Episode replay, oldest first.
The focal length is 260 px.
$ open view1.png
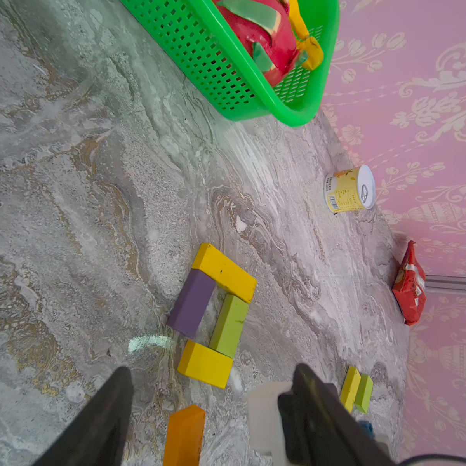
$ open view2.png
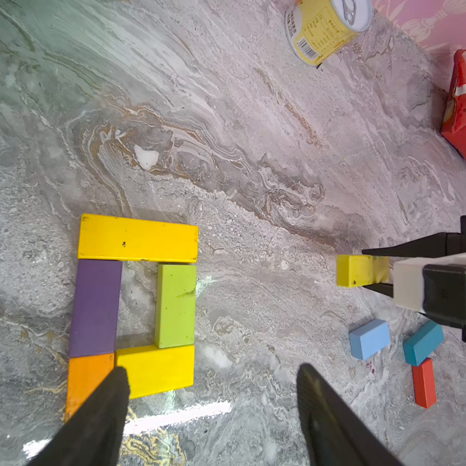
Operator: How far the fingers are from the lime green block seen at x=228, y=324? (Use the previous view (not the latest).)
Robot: 21.0 centimeters
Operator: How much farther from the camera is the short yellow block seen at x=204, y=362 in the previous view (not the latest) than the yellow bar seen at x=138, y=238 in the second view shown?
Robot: 7.4 centimeters
